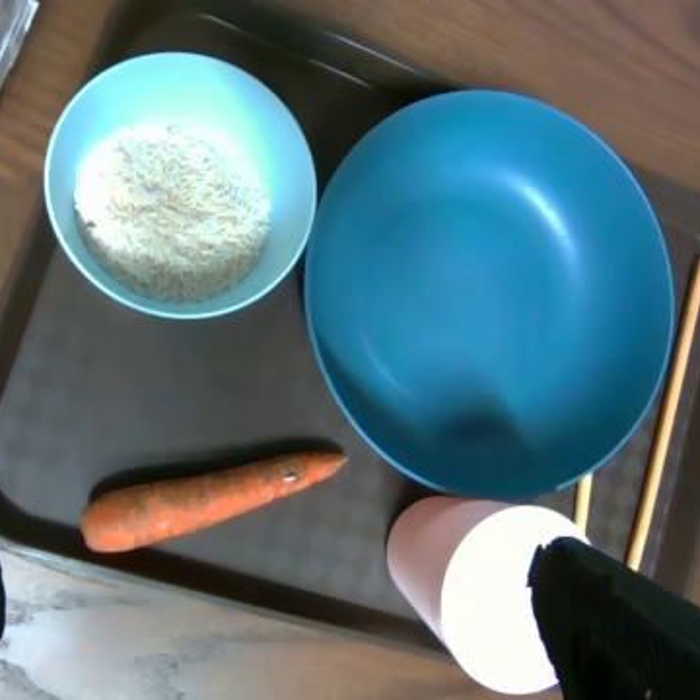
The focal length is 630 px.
Prompt: Which lies nearer to the arm's fingertips, the small light blue bowl near 166,88 or the large dark blue bowl near 489,280? Format: JSON
Response: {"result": "small light blue bowl"}

Prompt: Estimate depth: the black tray near 100,409. [millimeters] Format: JSON
Response: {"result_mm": 310}

Prompt: I need to know whether the orange carrot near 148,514 is less than 100 millimeters from the hand's fingertips. Format: JSON
Response: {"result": false}

Prompt: In the left-right direction, how far is the black tray near 100,409 from the fingers (millimeters)? Format: JSON Count right as positive.
Response: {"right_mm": -80}

